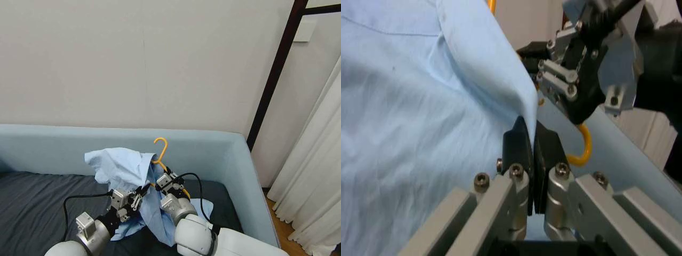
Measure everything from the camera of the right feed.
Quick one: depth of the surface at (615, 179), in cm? about 55.6 cm
